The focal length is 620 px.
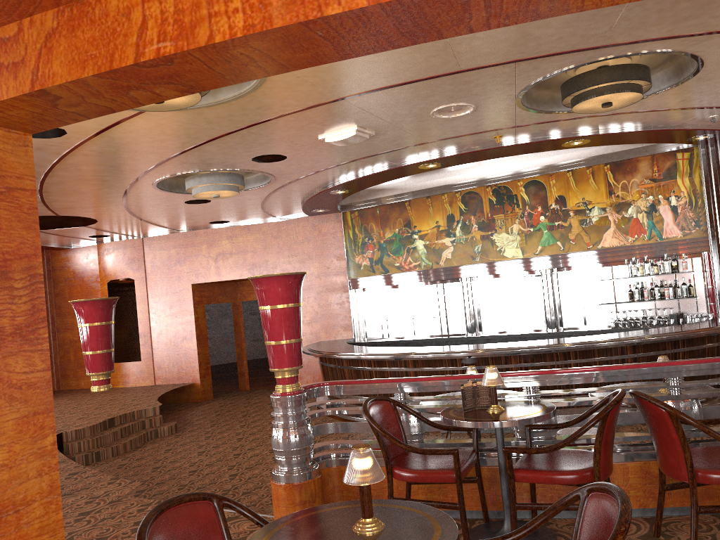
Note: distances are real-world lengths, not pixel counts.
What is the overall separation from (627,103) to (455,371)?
12.4ft

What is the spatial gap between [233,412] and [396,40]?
10.4 m

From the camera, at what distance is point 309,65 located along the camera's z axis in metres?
1.66

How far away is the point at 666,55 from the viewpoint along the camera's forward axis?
5858 mm

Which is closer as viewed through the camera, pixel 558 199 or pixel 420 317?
pixel 558 199

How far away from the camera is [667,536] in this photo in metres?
3.32

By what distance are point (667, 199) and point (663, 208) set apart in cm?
14

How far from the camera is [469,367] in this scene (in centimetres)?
483

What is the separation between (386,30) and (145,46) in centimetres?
59

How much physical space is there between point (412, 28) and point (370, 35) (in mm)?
101

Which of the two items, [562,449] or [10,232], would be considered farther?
[562,449]

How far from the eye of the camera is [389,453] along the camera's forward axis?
3.69 m

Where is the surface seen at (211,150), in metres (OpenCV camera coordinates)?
(-1.64, -1.42, 6.89)

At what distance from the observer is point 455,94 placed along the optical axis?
18.9 feet

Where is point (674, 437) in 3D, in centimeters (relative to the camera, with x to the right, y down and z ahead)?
(151, 76, 300)

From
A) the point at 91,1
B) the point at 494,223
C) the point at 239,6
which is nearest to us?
the point at 239,6

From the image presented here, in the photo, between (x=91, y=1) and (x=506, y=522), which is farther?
(x=506, y=522)

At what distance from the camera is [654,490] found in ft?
11.9

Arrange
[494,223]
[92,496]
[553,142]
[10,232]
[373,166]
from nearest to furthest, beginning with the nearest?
[10,232] < [92,496] < [553,142] < [373,166] < [494,223]

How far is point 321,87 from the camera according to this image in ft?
17.1

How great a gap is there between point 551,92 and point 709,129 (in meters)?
2.87

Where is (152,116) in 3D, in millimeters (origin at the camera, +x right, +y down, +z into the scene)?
(-1840, -1442, 5539)

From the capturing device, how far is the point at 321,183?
9427 millimetres
